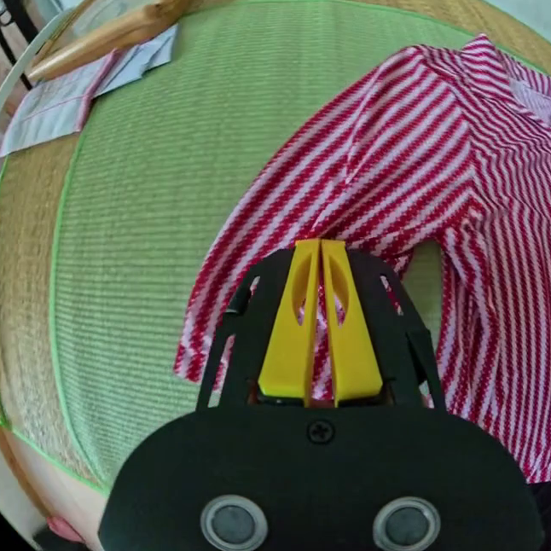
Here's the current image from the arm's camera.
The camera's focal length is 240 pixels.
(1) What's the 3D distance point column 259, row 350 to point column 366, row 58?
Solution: 32.6 cm
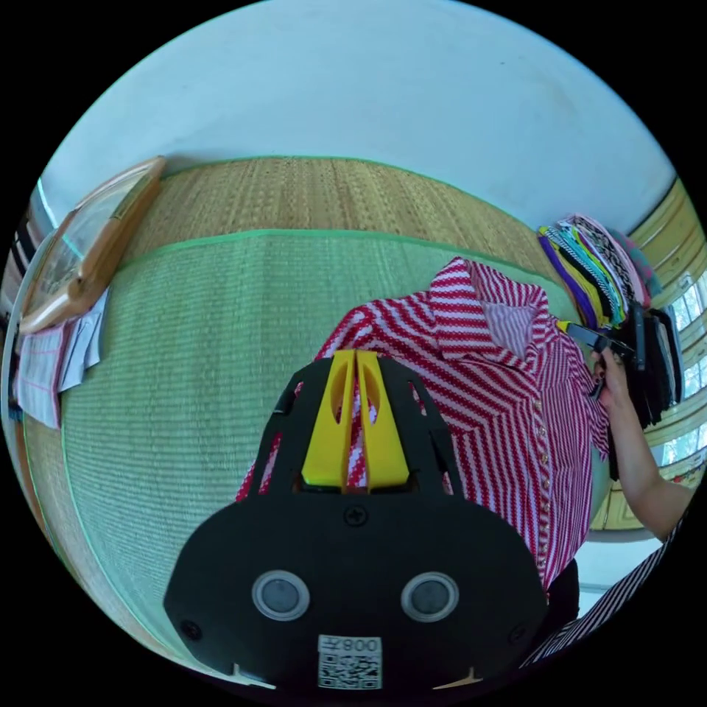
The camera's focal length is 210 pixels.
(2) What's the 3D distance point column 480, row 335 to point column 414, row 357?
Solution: 10.6 cm
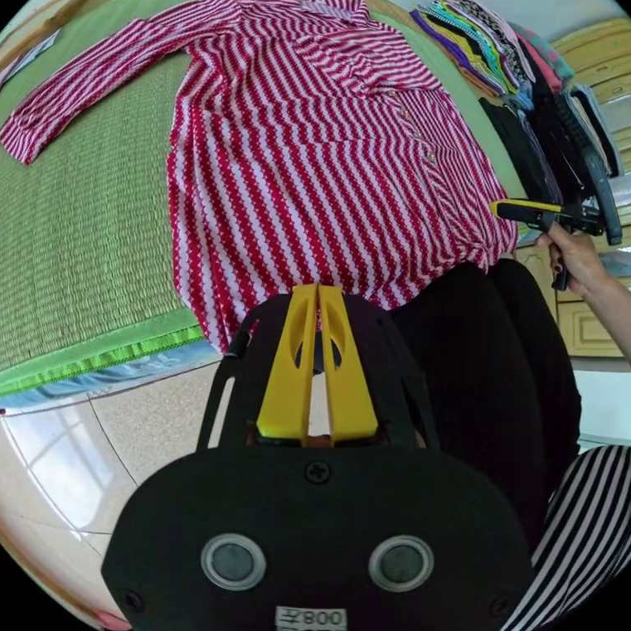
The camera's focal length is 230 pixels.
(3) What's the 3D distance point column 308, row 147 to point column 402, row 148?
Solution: 13.5 cm
